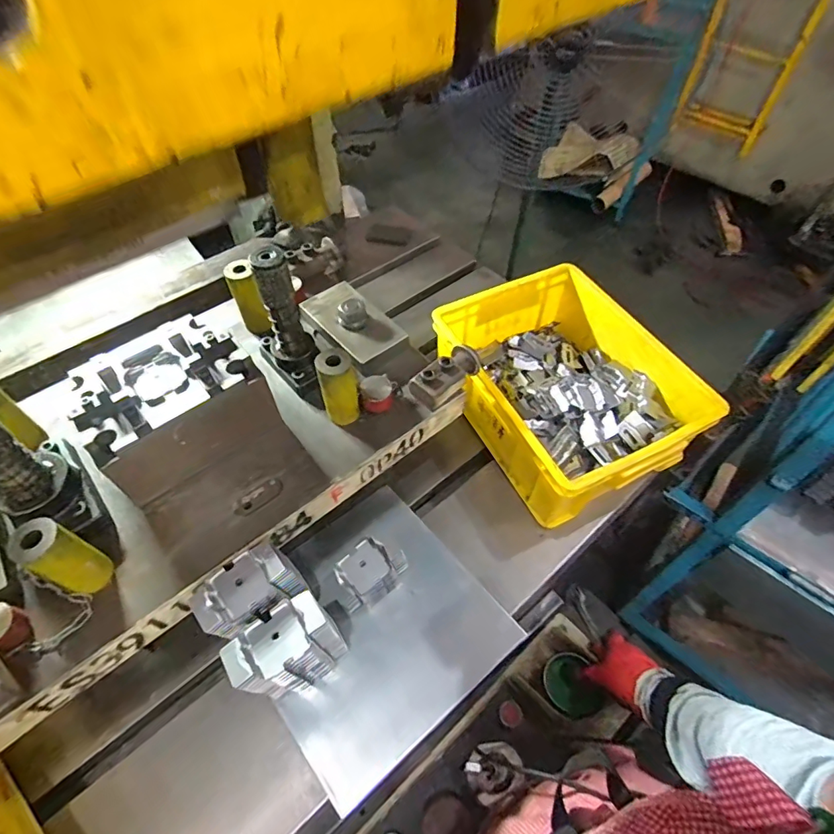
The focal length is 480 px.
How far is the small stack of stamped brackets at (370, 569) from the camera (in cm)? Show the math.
Edges: (348, 608), (405, 556)
True size ≈ 9.3 cm
Apparent size = √((405 − 348)² + (608 − 556)²) = 77 px
Depth = focal length × true size / apparent size = 480 × 9.3 / 77 = 58.0 cm
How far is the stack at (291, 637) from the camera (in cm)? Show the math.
Edges: (234, 687), (331, 617)
True size ≈ 12.0 cm
Apparent size = √((331 − 234)² + (687 − 617)²) = 120 px
Depth = focal length × true size / apparent size = 480 × 12.0 / 120 = 48.0 cm
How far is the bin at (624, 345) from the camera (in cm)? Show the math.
Edges: (505, 282), (638, 480)
True size ≈ 34.7 cm
Apparent size = √((638 − 505)² + (480 − 282)²) = 239 px
Depth = focal length × true size / apparent size = 480 × 34.7 / 239 = 69.7 cm
